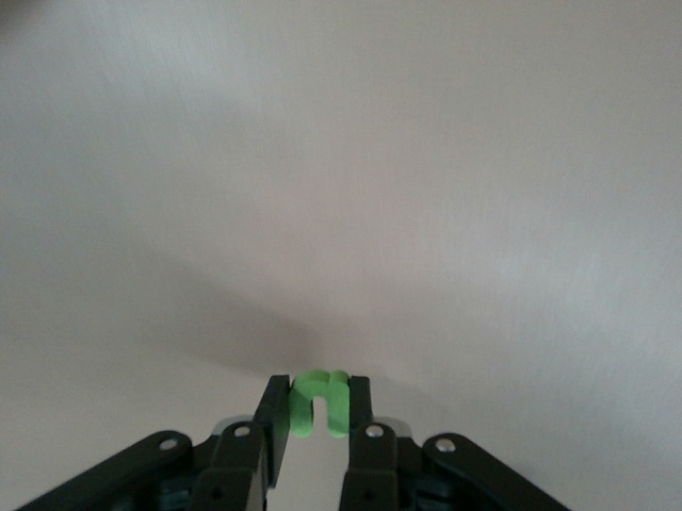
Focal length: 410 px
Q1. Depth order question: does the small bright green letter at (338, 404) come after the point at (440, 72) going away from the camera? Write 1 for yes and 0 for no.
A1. 0

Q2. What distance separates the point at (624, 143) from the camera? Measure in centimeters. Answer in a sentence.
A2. From the viewpoint of this photo, the point at (624, 143) is 17.7 cm away.

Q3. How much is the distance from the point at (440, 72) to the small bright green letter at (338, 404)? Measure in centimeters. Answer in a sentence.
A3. Measured point to point, the point at (440, 72) and the small bright green letter at (338, 404) are 13.9 cm apart.

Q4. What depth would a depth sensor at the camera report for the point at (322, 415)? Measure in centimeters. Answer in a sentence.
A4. Looking through the camera, the point at (322, 415) is about 19.4 cm away.

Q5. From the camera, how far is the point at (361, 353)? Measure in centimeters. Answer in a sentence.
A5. The distance from the camera to the point at (361, 353) is 18.9 cm.

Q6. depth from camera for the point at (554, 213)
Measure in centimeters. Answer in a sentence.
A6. The camera depth at the point at (554, 213) is 18.1 cm.

